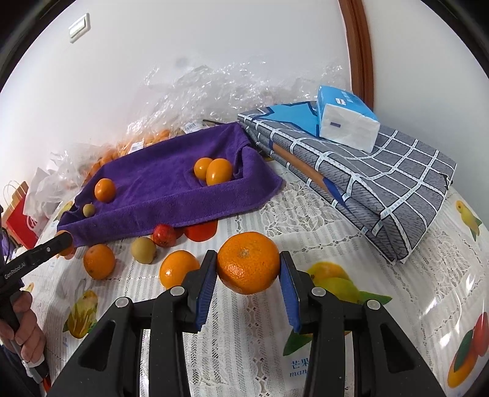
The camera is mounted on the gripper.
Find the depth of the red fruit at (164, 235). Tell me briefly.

Estimated at 17.0 cm.

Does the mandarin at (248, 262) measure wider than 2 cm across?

yes

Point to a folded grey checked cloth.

(381, 183)

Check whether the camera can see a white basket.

no

